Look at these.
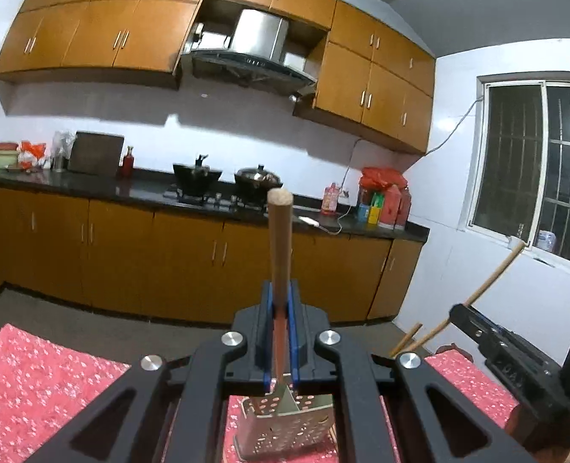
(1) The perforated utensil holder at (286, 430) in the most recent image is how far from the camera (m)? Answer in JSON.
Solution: {"answer_m": 0.26}
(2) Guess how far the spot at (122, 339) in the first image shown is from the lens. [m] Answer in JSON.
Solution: {"answer_m": 1.14}
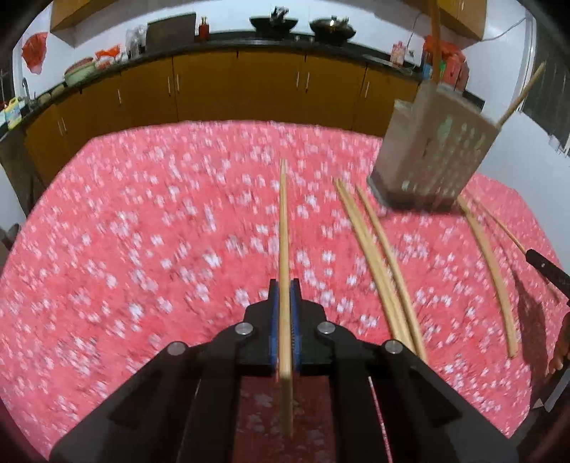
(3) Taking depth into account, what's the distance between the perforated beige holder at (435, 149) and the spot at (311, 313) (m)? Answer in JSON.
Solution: {"answer_m": 0.19}
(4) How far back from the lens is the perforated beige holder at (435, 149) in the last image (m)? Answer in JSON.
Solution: {"answer_m": 0.16}
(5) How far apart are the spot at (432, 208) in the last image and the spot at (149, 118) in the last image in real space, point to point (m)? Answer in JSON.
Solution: {"answer_m": 1.52}
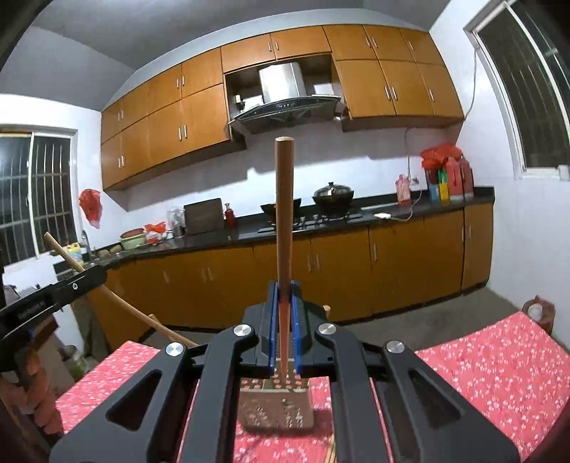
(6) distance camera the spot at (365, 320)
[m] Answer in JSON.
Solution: {"answer_m": 1.47}
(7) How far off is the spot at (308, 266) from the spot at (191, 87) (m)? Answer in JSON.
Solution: {"answer_m": 1.74}
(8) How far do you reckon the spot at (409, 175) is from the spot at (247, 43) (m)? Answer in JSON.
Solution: {"answer_m": 1.86}
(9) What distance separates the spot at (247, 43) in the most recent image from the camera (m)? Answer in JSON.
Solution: {"answer_m": 1.34}
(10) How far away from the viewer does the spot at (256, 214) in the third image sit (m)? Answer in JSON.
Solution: {"answer_m": 1.96}
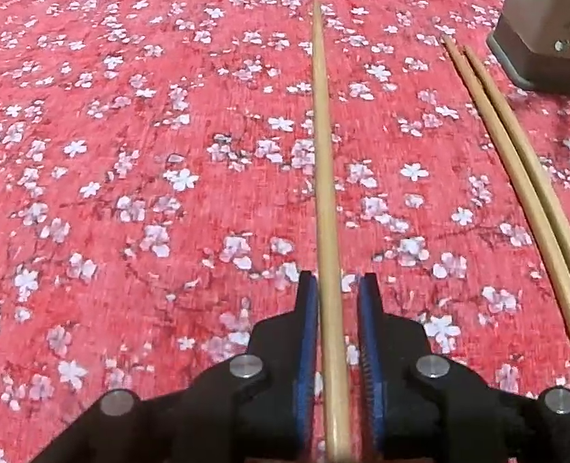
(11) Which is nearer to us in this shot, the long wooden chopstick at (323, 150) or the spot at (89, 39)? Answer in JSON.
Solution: {"answer": "long wooden chopstick at (323, 150)"}
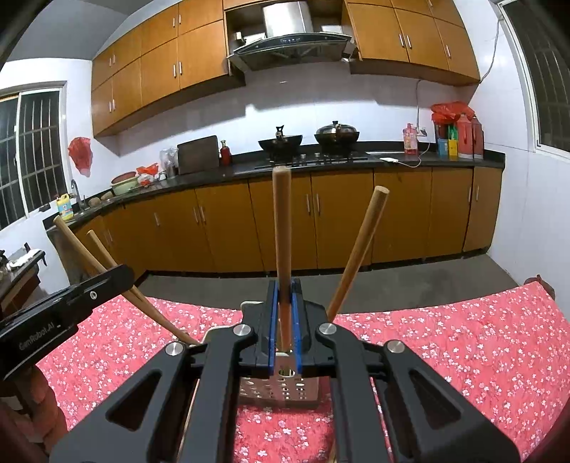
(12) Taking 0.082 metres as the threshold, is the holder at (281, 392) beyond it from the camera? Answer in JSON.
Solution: {"answer": true}
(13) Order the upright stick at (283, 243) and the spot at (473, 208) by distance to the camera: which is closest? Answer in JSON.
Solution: {"answer": "upright stick at (283, 243)"}
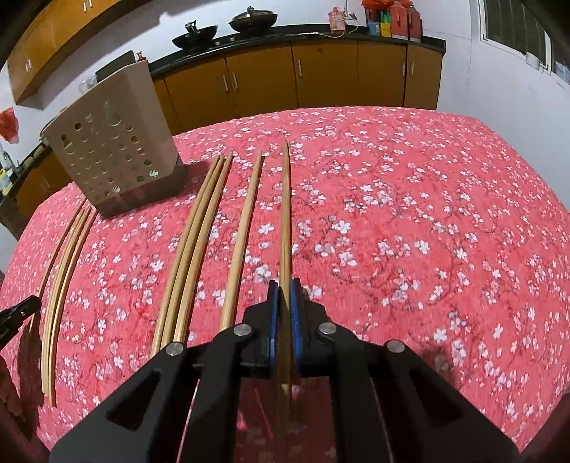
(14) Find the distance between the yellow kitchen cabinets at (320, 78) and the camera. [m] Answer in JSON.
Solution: {"answer_m": 1.08}
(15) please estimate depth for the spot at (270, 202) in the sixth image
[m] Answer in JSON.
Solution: {"answer_m": 0.18}
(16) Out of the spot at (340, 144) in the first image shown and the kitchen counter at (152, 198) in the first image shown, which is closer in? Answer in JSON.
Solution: {"answer": "kitchen counter at (152, 198) in the first image shown"}
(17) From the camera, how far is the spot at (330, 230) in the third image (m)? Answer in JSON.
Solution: {"answer_m": 1.34}
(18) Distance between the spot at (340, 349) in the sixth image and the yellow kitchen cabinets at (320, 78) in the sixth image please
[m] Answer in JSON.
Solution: {"answer_m": 1.41}
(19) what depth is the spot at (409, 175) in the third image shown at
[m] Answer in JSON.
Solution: {"answer_m": 1.73}
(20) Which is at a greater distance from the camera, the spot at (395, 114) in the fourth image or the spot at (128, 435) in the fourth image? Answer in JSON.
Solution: {"answer": "spot at (395, 114) in the fourth image"}
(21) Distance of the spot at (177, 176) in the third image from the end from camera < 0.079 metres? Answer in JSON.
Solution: {"answer": false}
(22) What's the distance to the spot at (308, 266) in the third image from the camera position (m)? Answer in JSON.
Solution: {"answer_m": 1.40}
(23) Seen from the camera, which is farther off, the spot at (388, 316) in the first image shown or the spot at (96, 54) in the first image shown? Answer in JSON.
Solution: {"answer": "spot at (388, 316) in the first image shown"}
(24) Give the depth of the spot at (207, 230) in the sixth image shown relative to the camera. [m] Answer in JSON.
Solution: {"answer_m": 0.17}
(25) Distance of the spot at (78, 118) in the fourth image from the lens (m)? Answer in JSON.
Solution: {"answer_m": 0.18}
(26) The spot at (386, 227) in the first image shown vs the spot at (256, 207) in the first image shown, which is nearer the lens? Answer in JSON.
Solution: {"answer": "spot at (256, 207) in the first image shown"}
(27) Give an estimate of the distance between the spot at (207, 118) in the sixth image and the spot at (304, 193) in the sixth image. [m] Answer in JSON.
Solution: {"answer_m": 1.28}
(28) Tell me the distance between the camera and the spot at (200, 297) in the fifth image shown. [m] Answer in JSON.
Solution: {"answer_m": 1.44}
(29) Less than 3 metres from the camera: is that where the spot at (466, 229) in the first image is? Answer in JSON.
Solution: {"answer": true}
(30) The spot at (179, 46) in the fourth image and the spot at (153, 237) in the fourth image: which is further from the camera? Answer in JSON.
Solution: {"answer": "spot at (179, 46) in the fourth image"}
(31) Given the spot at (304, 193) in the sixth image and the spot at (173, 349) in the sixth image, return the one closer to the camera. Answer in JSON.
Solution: {"answer": "spot at (173, 349) in the sixth image"}
